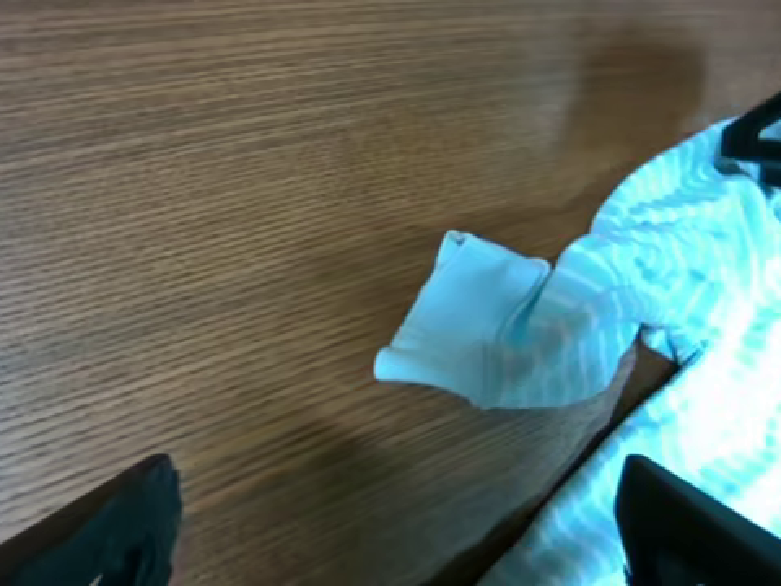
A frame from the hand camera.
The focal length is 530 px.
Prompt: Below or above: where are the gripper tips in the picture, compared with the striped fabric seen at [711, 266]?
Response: below

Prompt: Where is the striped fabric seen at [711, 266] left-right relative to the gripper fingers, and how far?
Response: right 0.133 meters

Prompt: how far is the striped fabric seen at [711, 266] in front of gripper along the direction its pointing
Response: 0.137 meters

